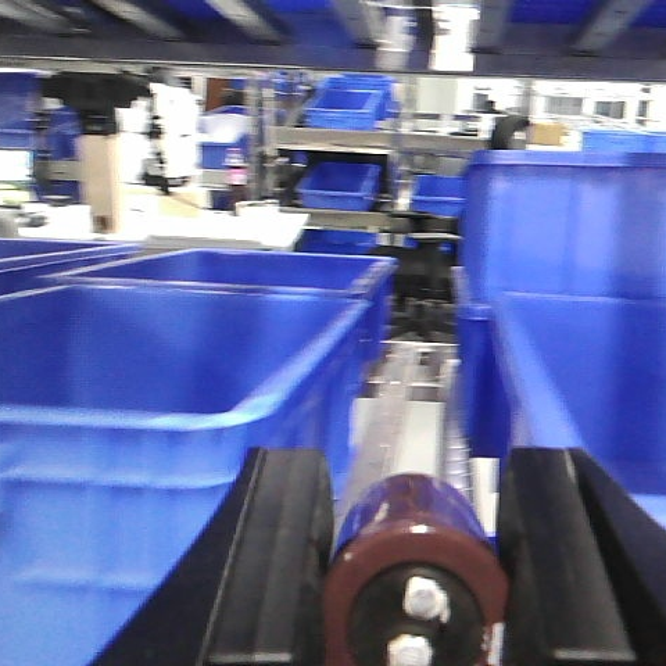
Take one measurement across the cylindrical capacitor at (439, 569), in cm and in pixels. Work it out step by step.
Actual span ≈ 2.5 cm
Edges: (330, 569), (501, 569)
Span in pixels = 501 - 330 = 171 px
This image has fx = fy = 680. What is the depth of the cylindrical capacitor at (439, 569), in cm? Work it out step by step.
Distance from the camera = focal length * actual span / span in pixels = 680 * 2.5 / 171 = 9.9 cm
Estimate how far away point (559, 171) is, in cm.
69.5
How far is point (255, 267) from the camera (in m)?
1.15
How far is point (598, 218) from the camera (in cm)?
70.3
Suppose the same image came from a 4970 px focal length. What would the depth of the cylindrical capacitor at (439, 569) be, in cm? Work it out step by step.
Distance from the camera = focal length * actual span / span in pixels = 4970 * 2.5 / 171 = 72.7 cm
